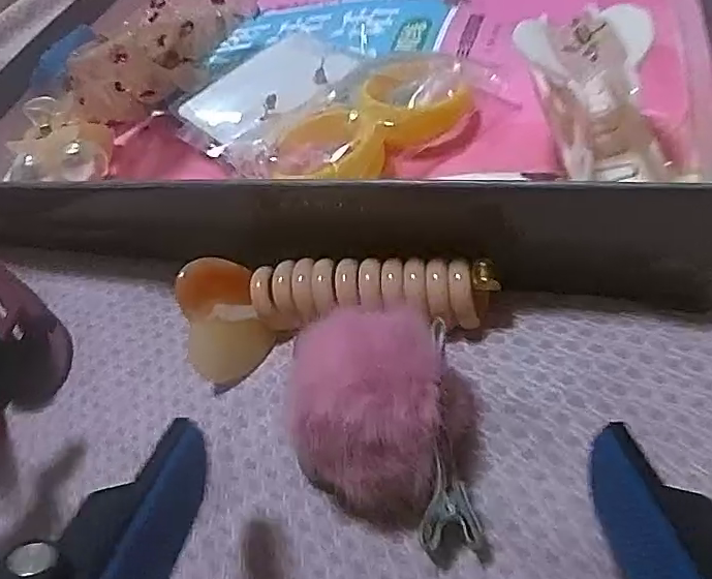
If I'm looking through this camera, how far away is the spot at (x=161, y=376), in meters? Looks like 0.170 meters.
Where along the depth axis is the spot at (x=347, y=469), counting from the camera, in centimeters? Somewhere near 12.1 centimeters.
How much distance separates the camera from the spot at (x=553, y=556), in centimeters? It's roughly 11.5 centimeters from the lens.
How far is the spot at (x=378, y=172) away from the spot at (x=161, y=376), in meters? Approximately 0.087 meters.
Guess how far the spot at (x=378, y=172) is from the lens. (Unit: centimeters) Looks like 18.7 centimeters.
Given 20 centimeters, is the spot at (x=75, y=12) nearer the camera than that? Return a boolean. false
